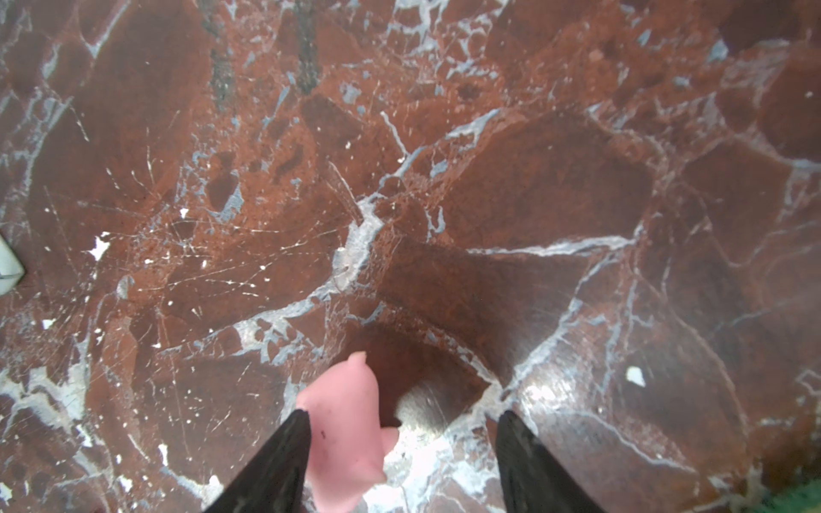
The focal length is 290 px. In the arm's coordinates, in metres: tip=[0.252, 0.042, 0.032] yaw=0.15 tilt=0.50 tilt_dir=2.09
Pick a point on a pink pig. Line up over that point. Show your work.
Pink pig: at (347, 426)
Where the gripper would land: (408, 388)
Offset right in the picture ≈ -0.019 m
Offset up in the picture ≈ -0.006 m
Picture right, in the arm's axes = (cos(yaw), sin(yaw)) = (cos(0.15), sin(0.15)) = (0.989, 0.149)
Picture up, in the arm's axes = (-sin(yaw), cos(yaw)) = (-0.149, 0.989)
Move = offset right × picture right + offset up × picture up = -0.019 × (0.989, 0.149) + (-0.006) × (-0.149, 0.989) = (-0.018, -0.009) m
Goal = tip + move = (0.252, 0.042) + (-0.018, -0.009) = (0.234, 0.033) m
Distance to move = √((-0.018)² + (-0.009)²) = 0.02012 m
Lined up already (within 0.02 m)? 0.02012 ≥ 0.02, so no
